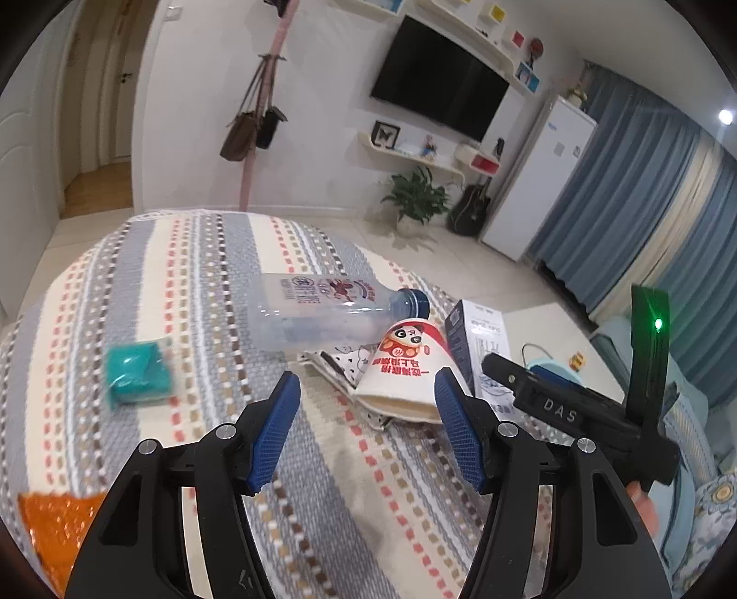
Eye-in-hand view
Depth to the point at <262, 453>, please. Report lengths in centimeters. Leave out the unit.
7.1
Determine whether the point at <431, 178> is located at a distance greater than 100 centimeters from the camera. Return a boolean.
true
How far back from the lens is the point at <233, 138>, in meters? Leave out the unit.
1.001
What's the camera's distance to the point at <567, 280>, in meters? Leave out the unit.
2.313
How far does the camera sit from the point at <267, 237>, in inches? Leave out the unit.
11.6
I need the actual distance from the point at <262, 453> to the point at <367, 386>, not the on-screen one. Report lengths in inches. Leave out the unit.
4.2
